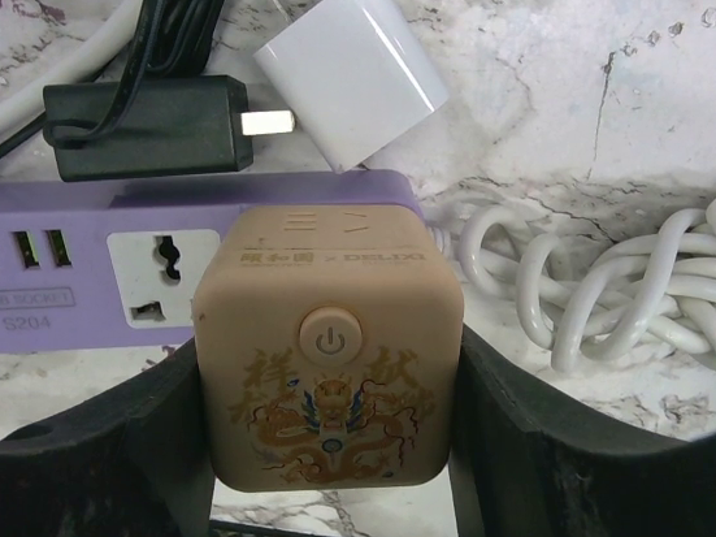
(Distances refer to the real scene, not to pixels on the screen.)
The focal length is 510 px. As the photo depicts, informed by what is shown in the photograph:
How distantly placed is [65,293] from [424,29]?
0.142 m

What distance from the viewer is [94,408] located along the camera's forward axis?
0.086m

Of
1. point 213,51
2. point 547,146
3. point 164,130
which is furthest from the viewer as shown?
point 547,146

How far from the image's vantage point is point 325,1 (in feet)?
0.438

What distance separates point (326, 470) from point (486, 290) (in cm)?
9.3

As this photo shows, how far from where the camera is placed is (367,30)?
0.453ft

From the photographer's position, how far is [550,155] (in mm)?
183

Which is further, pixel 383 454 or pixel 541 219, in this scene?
pixel 541 219

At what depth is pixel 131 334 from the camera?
0.551 feet

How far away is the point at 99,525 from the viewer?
0.067 metres

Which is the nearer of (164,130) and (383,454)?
(383,454)

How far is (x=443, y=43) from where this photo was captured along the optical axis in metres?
0.164

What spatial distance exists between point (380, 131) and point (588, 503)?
0.380ft

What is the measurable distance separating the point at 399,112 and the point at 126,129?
0.075 meters

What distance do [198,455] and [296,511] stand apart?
17.0 cm

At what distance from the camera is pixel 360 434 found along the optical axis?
111mm

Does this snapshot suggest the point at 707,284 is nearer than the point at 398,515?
Yes

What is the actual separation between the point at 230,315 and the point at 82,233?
80 mm

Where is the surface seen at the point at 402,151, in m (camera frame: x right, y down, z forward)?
(0.016, -0.041, 0.179)

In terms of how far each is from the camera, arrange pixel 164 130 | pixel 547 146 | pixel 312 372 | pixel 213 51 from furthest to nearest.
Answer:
1. pixel 547 146
2. pixel 213 51
3. pixel 164 130
4. pixel 312 372

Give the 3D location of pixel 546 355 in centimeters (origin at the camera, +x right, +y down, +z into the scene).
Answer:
(8.3, 3.8, 22.2)

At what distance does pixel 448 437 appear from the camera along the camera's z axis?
116mm

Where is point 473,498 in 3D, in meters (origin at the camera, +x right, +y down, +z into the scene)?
(0.023, 0.045, 0.100)
